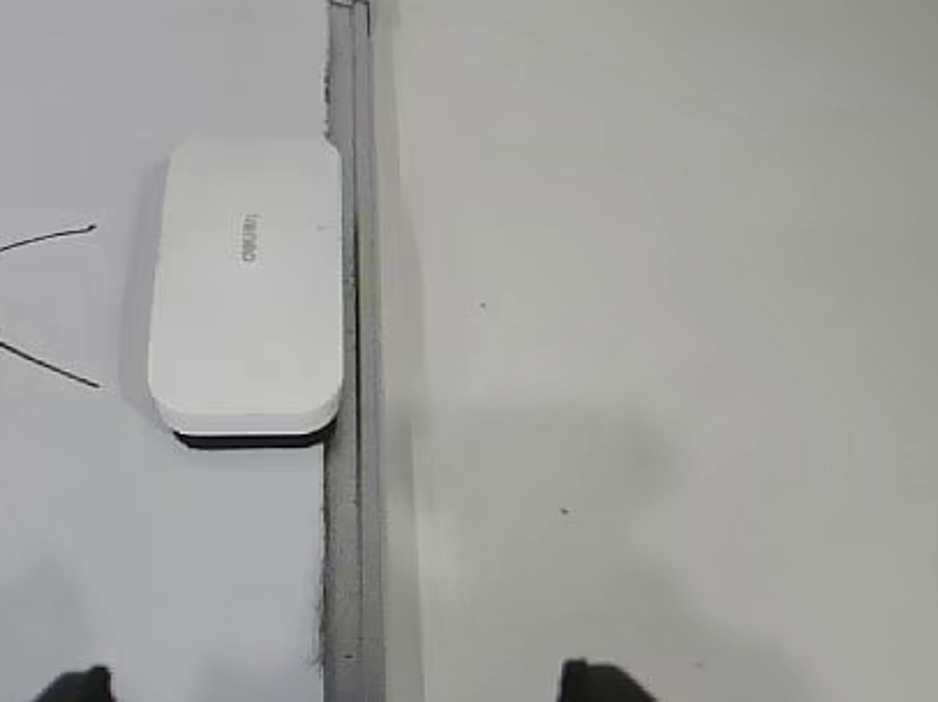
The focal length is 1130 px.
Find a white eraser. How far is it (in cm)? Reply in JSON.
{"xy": [248, 289], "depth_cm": 36.9}
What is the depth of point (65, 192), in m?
0.433
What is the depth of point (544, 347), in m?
0.407
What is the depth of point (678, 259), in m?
0.433
